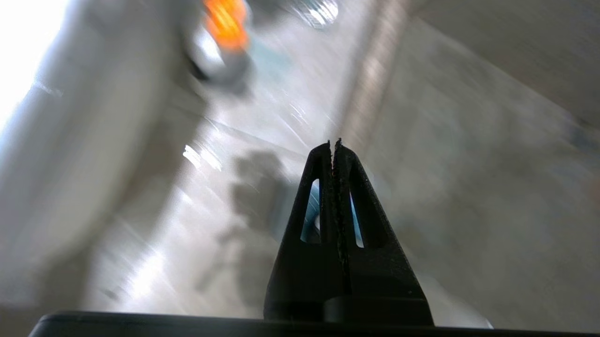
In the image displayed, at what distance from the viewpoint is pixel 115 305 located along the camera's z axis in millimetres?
490
